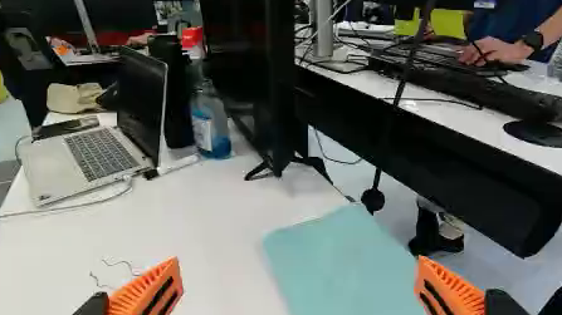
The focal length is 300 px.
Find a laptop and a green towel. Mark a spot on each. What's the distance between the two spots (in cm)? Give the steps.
Laptop: at (74, 163), depth ≈ 65.3 cm
Green towel: at (346, 276), depth ≈ 39.7 cm
Difference across the image ≈ 57.7 cm
Depth difference = 65.3 − 39.7 = 25.6 cm
Straight-line distance = √(difference across the image² + depth difference²) = √(57.7² + 25.6²) = 63.1 cm
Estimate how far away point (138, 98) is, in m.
0.692
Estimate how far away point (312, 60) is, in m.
0.775
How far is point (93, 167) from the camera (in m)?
0.641
